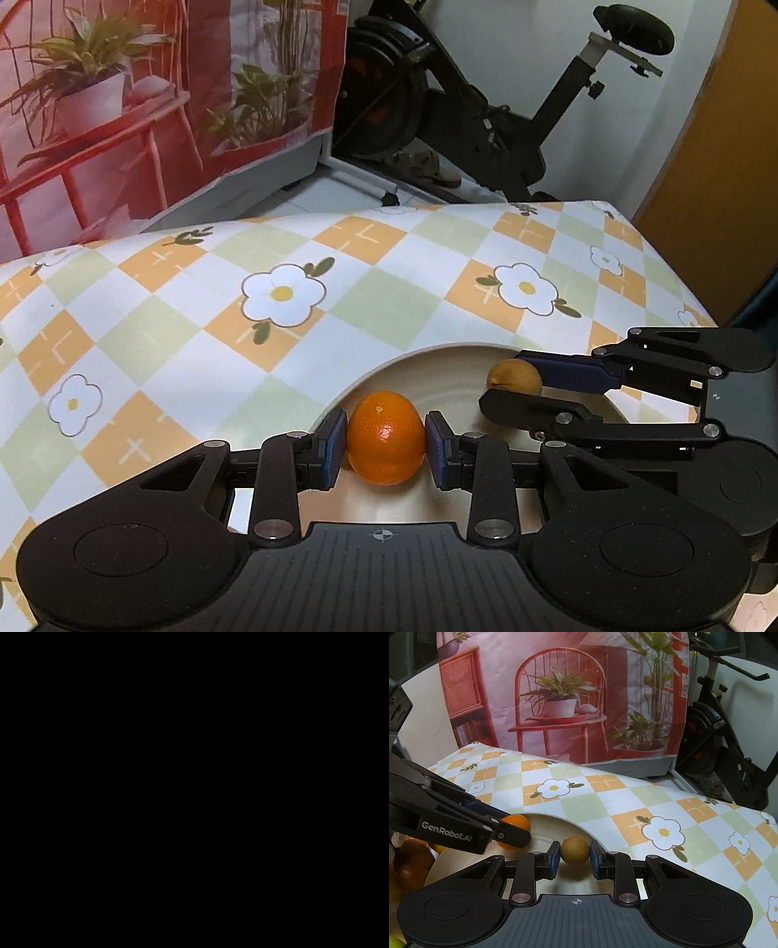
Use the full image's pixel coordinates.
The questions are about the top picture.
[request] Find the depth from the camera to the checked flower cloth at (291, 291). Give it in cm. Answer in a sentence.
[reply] In camera coordinates, the checked flower cloth at (291, 291) has a depth of 24.3cm.
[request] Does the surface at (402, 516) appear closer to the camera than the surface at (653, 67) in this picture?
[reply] yes
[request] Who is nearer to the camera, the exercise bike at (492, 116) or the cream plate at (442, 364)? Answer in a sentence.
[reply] Of the two, the exercise bike at (492, 116) and the cream plate at (442, 364), the one nearest the camera is the cream plate.
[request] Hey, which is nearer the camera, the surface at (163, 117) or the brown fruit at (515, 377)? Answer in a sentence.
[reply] Of the surface at (163, 117) and the brown fruit at (515, 377), the shallower in depth is the brown fruit at (515, 377).
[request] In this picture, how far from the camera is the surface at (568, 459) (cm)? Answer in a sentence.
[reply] From the viewpoint of this photo, the surface at (568, 459) is 8.6cm away.
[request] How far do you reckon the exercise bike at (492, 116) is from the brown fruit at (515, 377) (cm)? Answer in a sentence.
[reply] The distance from the exercise bike at (492, 116) to the brown fruit at (515, 377) is 81.4cm.
